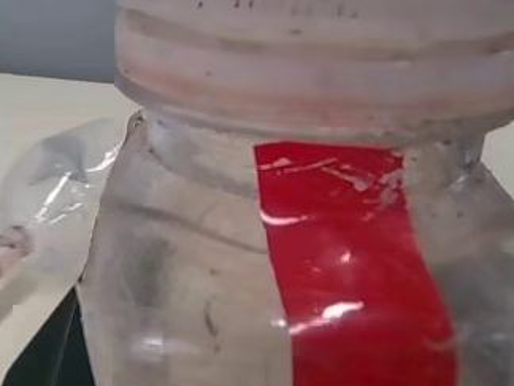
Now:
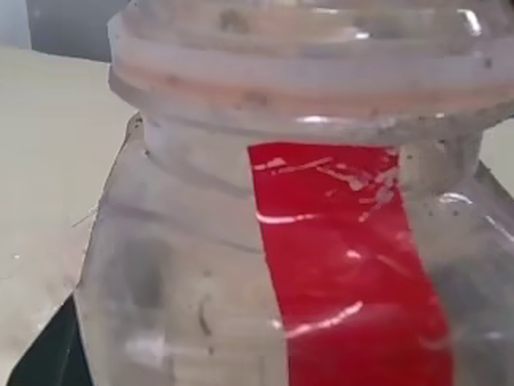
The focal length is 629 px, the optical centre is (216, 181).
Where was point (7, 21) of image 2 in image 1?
out of view
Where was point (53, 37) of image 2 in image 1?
out of view
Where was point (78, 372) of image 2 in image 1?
on the gripper
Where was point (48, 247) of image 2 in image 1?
out of view
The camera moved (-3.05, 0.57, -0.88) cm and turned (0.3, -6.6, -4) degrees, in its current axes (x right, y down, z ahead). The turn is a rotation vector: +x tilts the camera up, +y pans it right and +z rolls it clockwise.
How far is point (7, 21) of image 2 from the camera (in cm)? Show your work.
Same point in image 1: out of view, so can't triangulate
Estimated depth ≈ 80.9 cm
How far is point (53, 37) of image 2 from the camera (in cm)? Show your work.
Same point in image 1: out of view, so can't triangulate
Estimated depth ≈ 84.0 cm
